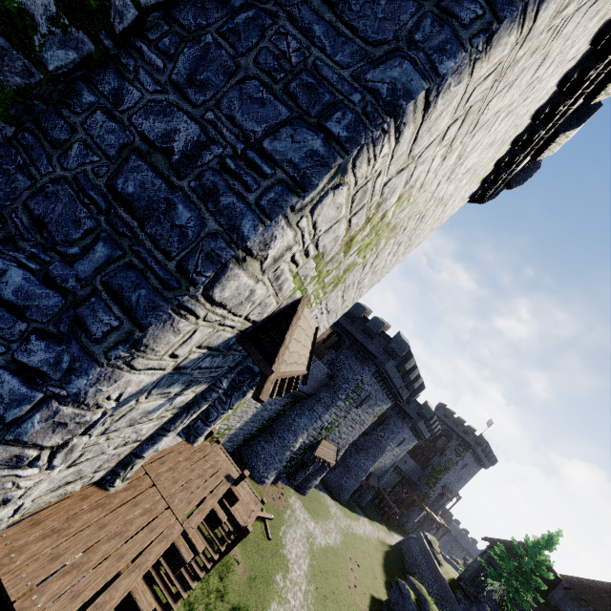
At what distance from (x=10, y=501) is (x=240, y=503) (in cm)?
1358

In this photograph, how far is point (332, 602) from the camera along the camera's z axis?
841 inches

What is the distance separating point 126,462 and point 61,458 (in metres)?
2.66

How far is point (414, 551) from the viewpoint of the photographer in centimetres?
3753

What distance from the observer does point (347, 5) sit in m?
3.42

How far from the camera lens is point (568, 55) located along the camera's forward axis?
600 cm

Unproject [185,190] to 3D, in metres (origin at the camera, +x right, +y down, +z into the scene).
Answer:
(-1.23, -1.18, 3.13)

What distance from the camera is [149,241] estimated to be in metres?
3.05

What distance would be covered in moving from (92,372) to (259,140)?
284 centimetres

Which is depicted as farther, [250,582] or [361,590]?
[361,590]

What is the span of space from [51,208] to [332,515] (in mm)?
39649

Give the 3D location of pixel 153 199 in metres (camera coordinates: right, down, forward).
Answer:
(-1.57, -1.09, 3.14)

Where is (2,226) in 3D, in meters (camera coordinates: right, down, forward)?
(-3.22, -0.84, 3.25)

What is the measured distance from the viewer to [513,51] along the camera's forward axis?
12.5ft

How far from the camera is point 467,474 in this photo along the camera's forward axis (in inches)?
2456

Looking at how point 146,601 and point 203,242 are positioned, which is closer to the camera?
point 203,242

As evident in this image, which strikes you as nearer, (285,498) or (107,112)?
(107,112)

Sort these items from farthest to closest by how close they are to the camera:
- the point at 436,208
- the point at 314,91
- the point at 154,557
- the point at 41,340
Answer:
the point at 436,208, the point at 154,557, the point at 314,91, the point at 41,340

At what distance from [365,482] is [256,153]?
50.5 metres

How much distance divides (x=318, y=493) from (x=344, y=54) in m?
40.4

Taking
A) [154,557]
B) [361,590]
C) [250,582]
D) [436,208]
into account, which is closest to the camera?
[154,557]

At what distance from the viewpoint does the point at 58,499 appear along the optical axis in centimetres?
473

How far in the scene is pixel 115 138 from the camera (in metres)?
3.34
